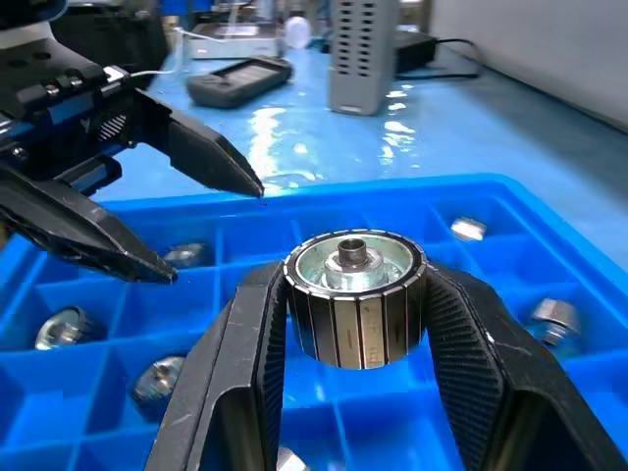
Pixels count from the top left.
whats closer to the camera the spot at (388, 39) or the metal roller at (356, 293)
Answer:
metal roller at (356, 293)
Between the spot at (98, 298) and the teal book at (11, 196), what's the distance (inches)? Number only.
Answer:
not in this picture
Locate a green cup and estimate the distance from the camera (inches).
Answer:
not in this picture
